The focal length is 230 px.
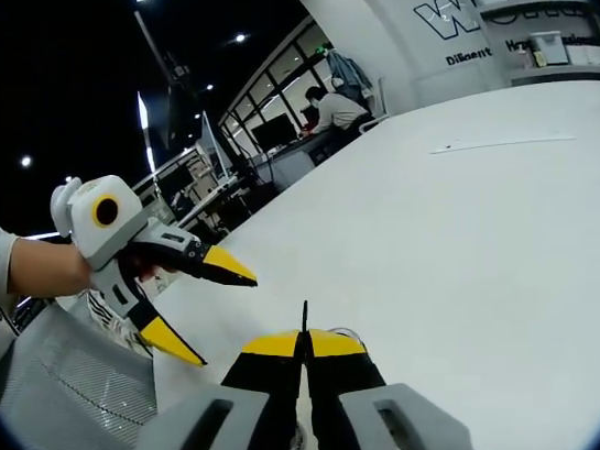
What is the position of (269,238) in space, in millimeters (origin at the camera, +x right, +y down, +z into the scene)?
(-59, 25, 442)

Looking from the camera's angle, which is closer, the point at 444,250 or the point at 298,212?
the point at 444,250

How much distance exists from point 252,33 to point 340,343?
13.095 ft

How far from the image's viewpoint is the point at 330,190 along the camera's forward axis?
48.6cm

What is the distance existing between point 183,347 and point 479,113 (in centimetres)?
70.9

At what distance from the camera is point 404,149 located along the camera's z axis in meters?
0.47

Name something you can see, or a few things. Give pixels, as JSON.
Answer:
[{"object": "ring", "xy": [295, 445]}]

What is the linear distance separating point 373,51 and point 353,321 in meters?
2.54

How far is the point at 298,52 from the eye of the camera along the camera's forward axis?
301.2cm

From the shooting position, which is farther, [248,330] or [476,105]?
[476,105]

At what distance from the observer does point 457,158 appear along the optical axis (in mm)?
298

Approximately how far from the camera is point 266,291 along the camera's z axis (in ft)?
0.93

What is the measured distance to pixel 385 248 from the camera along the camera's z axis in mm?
231

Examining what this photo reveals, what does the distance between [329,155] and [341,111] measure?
1.480 ft

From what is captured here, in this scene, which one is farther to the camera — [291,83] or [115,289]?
[291,83]

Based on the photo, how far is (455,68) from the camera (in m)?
0.74

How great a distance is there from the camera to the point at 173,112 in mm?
598

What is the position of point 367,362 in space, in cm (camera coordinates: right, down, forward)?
(2.4, 4.9, 7.0)
